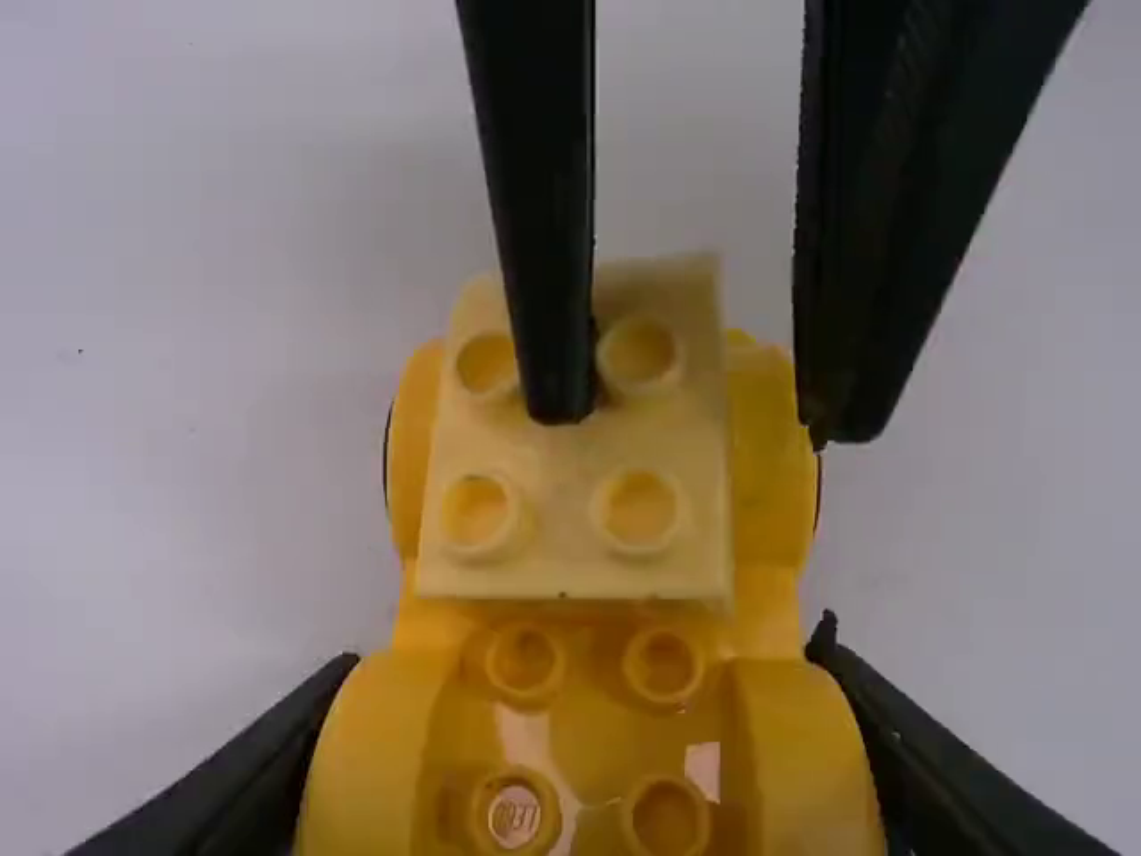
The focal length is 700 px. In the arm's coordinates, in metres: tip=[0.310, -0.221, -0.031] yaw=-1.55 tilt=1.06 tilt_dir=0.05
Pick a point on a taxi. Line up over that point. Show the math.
Taxi: pixel (598, 644)
Where the gripper would land: (589, 687)
Offset right in the picture ~ 0.002 m
Offset up in the picture ~ 0.000 m
Picture right, in the arm's axes = (cos(yaw), sin(yaw)) = (cos(-1.55), sin(-1.55)) = (0.021, -1.000)
Picture up, in the arm's axes = (-sin(yaw), cos(yaw)) = (1.000, 0.021)
Move = offset right * picture right + offset up * picture up = 0.002 * (0.021, -1.000) + 0.000 * (1.000, 0.021) = (0.000, -0.002) m
New position = tip + move = (0.310, -0.221) + (0.000, -0.002) = (0.310, -0.223) m
Length of the move = sqrt(0.000**2 + (-0.002)**2) = 0.002 m
Lined up already (within 0.02 m)? 0.002 < 0.02, so yes
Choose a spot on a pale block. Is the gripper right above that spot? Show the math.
Pale block: pixel (687, 448)
Where the gripper would land: (589, 687)
Offset right in the picture ~ 0.012 m
Offset up in the picture ~ 0.016 m
Picture right, in the arm's axes = (cos(yaw), sin(yaw)) = (cos(-1.55), sin(-1.55)) = (0.021, -1.000)
Picture up, in the arm's axes = (-sin(yaw), cos(yaw)) = (1.000, 0.021)
Move = offset right * picture right + offset up * picture up = 0.012 * (0.021, -1.000) + 0.016 * (1.000, 0.021) = (0.016, -0.012) m
New position = tip + move = (0.310, -0.221) + (0.016, -0.012) = (0.326, -0.233) m
Length of the move = sqrt(0.016**2 + (-0.012)**2) = 0.02000 m
Lined up (within 0.02 m)? 0.02000 >= 0.02, so no
